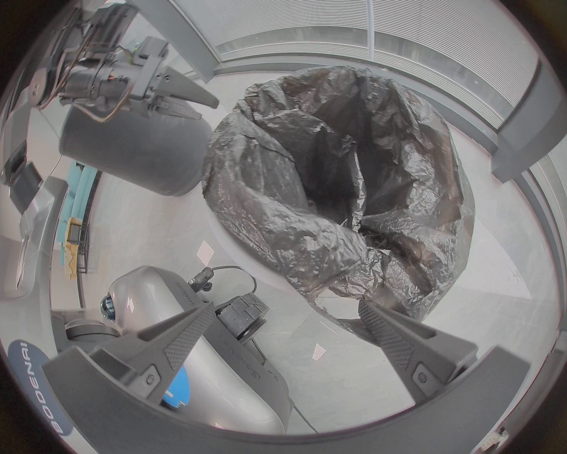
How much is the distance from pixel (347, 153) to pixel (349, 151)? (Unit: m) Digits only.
0.005

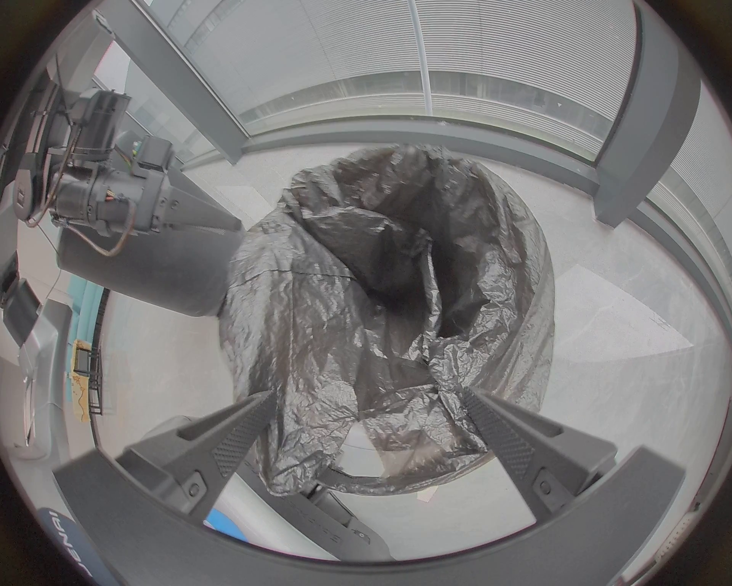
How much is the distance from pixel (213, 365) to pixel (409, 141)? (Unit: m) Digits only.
0.911

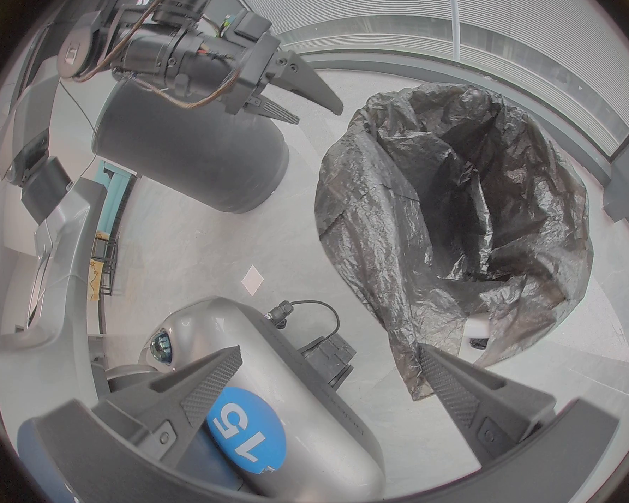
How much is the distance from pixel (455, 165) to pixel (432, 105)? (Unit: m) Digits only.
0.091

